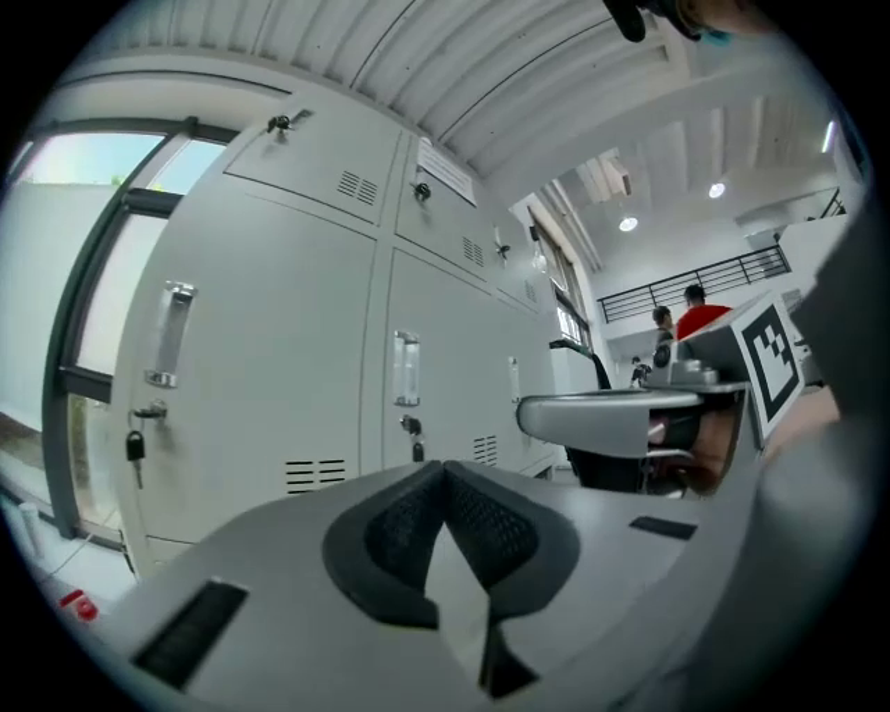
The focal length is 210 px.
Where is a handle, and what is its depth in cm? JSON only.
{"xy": [405, 369], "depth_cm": 29.5}
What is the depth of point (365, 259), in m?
0.285
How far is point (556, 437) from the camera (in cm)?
10.4
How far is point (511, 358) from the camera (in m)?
0.483
